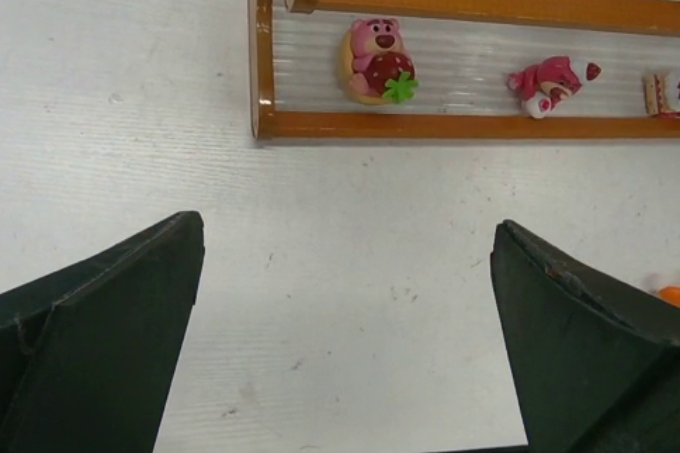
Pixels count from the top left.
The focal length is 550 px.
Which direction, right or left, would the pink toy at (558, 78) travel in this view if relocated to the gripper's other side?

left

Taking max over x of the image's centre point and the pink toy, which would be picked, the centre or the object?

the object

